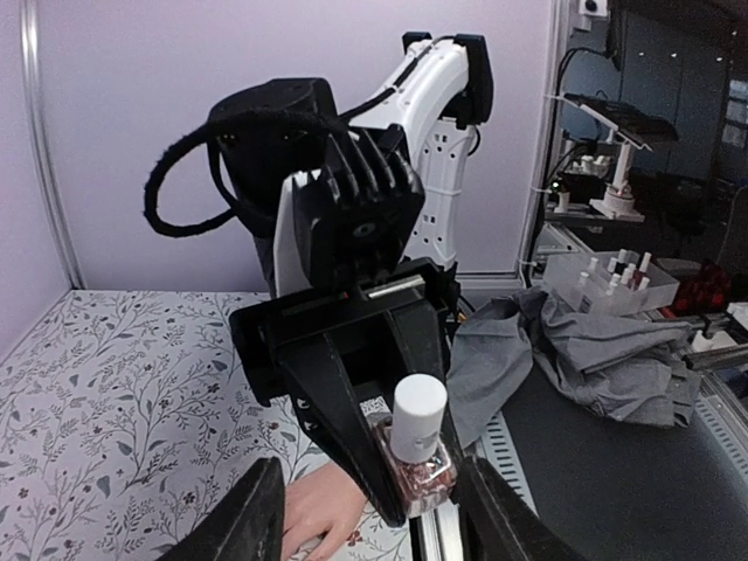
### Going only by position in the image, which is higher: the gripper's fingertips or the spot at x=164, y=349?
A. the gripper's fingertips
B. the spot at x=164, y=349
B

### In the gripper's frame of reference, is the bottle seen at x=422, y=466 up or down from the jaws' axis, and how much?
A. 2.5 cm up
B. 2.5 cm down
B

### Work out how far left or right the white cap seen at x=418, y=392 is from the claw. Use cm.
1.4 cm to the right

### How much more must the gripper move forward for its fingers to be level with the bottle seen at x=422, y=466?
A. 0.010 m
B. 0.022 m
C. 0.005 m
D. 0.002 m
B

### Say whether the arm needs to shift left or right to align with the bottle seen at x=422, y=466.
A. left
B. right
B

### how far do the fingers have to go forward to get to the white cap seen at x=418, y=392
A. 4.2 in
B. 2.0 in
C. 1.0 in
C

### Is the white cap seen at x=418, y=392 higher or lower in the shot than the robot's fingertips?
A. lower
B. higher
B

